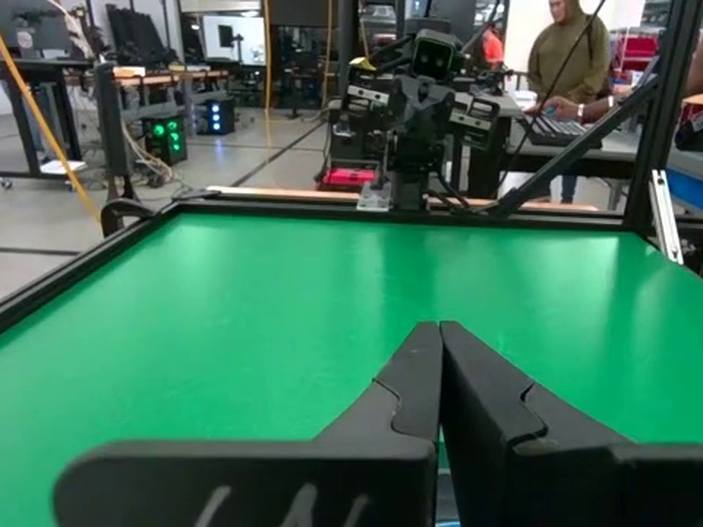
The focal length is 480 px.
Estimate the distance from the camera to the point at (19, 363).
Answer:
38.9 cm
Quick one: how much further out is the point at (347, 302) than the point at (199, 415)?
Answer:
15.4 cm
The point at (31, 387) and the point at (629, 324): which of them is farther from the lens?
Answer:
the point at (629, 324)
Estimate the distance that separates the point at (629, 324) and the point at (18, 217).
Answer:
417.3 cm
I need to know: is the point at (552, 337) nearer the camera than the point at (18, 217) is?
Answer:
yes
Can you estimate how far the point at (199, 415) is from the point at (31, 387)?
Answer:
13.1 cm
